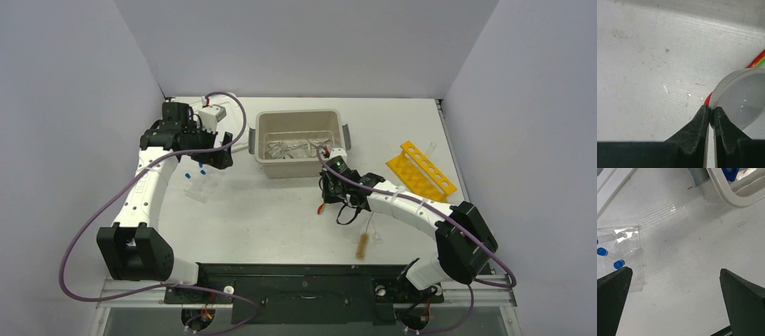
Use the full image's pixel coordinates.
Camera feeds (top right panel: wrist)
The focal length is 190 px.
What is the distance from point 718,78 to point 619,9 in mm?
145

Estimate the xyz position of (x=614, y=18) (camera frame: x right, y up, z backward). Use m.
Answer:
(-0.080, 0.080, -0.247)

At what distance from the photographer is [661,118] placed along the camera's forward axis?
25.1 centimetres

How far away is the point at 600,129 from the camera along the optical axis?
0.289 metres

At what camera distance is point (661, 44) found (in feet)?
0.759

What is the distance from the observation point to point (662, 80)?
240 millimetres

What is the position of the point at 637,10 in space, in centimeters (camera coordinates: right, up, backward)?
(-4.9, 8.7, -23.4)

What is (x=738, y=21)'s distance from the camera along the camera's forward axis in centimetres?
19.5

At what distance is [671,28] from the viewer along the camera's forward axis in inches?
8.80

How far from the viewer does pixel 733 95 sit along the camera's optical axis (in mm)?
168

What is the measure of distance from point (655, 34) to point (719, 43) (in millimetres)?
78

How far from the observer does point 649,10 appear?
0.229 m

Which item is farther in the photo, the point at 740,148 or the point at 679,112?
the point at 679,112

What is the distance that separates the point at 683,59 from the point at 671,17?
0.049 metres

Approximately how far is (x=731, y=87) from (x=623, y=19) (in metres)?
0.160

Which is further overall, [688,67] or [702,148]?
[688,67]

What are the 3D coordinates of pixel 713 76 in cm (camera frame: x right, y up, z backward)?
(3.8, 0.8, -21.6)

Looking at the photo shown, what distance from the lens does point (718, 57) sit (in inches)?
8.26

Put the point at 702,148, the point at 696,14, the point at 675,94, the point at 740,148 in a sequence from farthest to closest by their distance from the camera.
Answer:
1. the point at 675,94
2. the point at 696,14
3. the point at 702,148
4. the point at 740,148

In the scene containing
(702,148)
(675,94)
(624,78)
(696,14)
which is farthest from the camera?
(624,78)

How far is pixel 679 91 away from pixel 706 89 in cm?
3.4

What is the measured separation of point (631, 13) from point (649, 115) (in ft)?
0.423

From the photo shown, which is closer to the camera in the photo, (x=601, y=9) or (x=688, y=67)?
(x=688, y=67)
